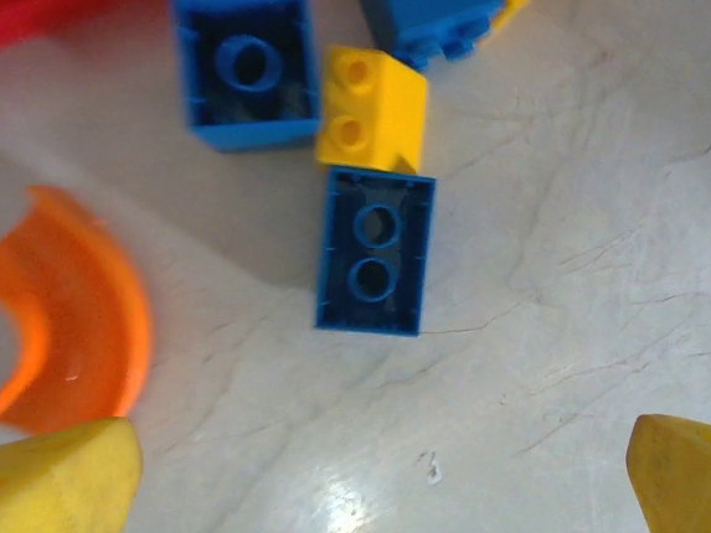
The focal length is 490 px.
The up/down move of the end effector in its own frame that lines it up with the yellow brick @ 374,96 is 54 mm up.
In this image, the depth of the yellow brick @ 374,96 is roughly 133 mm.
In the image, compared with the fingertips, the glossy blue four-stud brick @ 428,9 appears higher.
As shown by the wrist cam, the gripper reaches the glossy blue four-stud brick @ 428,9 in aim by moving up.
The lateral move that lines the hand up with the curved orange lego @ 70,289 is 90 mm left.
